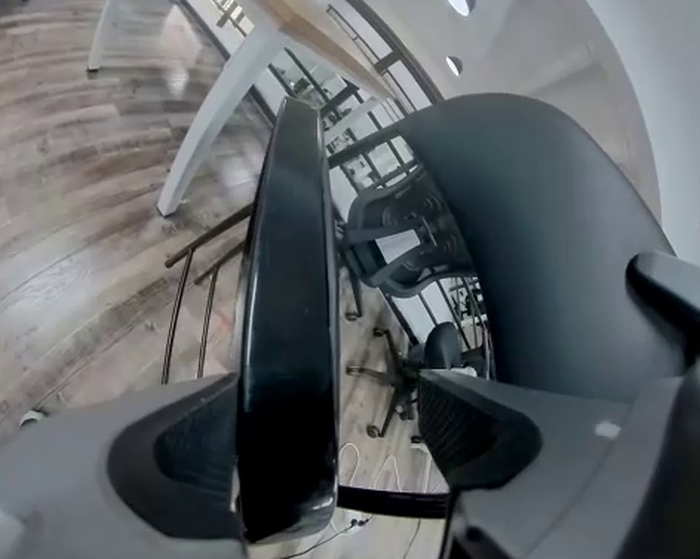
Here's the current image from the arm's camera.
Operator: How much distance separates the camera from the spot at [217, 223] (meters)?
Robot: 0.812
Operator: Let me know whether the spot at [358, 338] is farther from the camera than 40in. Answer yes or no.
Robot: Yes
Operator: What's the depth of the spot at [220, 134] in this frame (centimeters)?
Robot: 94.2
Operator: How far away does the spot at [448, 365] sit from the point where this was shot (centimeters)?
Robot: 109.8
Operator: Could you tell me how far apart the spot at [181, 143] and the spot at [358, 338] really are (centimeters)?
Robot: 137.8
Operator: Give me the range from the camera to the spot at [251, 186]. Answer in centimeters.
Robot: 102.3
